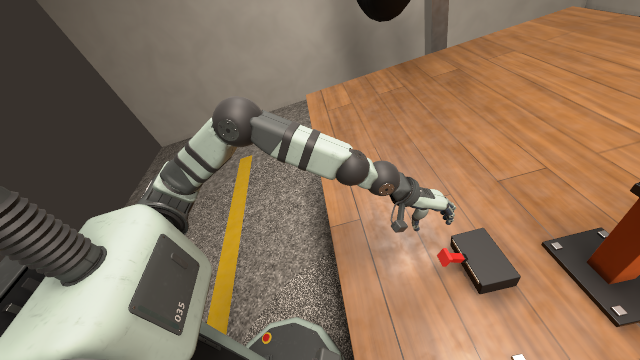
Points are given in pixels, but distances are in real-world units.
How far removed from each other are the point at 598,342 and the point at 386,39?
345.2 centimetres

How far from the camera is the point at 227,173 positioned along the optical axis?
2790 millimetres

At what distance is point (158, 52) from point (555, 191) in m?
3.774

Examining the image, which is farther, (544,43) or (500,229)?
(544,43)

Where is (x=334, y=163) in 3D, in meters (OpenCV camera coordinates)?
(0.025, -0.029, 0.445)

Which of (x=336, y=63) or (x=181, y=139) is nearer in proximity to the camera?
(x=336, y=63)

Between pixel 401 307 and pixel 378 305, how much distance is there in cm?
5.2

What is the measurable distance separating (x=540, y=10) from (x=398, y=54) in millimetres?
1807

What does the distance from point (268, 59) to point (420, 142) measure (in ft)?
9.210

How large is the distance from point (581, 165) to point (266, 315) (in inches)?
62.66

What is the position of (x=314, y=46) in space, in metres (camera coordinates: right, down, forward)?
(-0.068, -1.658, 3.162)

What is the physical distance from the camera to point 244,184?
2546 millimetres

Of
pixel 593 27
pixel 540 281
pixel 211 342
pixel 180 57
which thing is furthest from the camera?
pixel 180 57

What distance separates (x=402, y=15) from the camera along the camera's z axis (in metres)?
3.053

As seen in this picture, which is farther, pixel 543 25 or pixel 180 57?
pixel 180 57

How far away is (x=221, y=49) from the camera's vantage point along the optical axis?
306.6 centimetres

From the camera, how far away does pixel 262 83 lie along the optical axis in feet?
11.093

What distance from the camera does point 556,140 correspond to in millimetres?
803

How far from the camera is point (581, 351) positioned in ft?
1.492

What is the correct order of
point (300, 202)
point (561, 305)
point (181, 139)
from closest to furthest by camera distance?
1. point (561, 305)
2. point (300, 202)
3. point (181, 139)

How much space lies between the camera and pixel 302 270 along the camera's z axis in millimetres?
1686

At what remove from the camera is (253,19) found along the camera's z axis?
2906mm

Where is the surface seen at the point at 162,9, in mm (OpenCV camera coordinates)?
(-1702, -1843, 2752)
